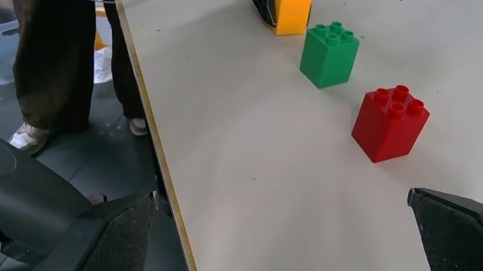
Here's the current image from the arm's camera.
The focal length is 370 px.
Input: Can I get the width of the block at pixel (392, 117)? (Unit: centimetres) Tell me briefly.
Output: It's about 4.1 cm across.
